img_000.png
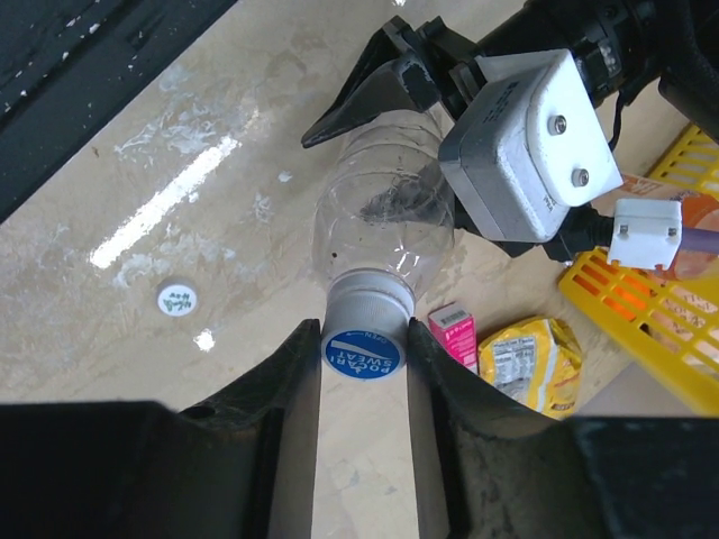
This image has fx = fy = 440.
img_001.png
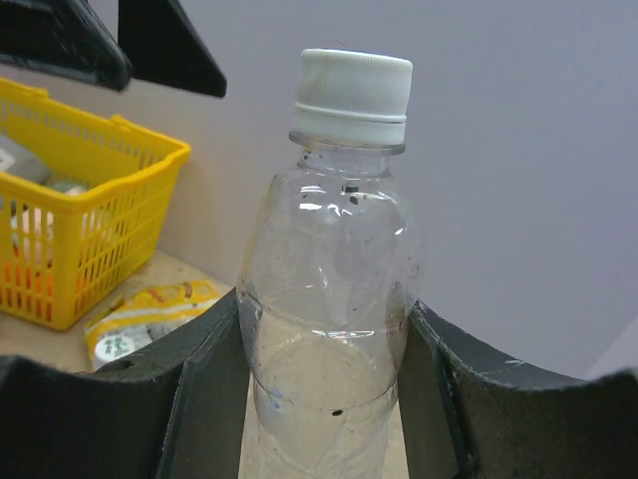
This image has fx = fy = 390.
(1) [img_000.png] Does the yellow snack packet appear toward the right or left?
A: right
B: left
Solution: A: right
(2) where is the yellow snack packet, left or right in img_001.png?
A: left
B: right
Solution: A: left
